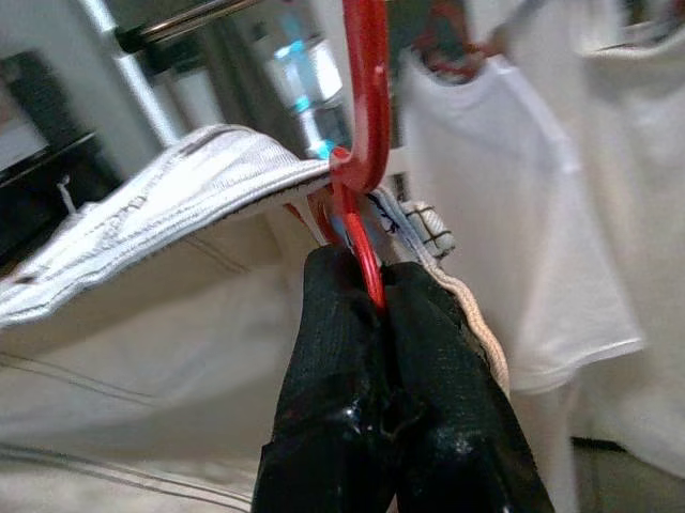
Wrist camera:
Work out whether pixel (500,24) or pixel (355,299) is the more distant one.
pixel (500,24)
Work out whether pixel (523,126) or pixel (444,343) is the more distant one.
pixel (523,126)
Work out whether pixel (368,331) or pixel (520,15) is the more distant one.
pixel (520,15)
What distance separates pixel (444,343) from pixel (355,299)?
1.7 centimeters
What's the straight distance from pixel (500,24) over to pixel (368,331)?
46.9 centimeters
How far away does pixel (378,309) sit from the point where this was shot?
7.4 centimeters
